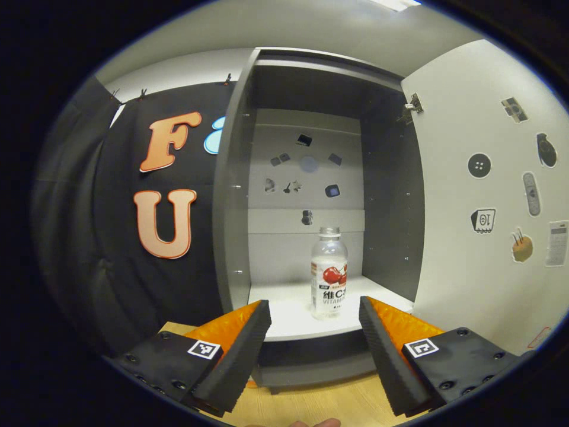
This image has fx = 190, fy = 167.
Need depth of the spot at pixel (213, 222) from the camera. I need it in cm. Depth: 23.5 cm.
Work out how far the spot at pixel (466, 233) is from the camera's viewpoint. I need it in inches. 7.8 in or so.
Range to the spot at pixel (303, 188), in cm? Maybe 56.8 cm.
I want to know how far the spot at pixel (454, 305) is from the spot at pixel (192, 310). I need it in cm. About 92.8 cm apart.
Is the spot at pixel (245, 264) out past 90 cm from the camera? No
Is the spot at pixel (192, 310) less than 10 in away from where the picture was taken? No
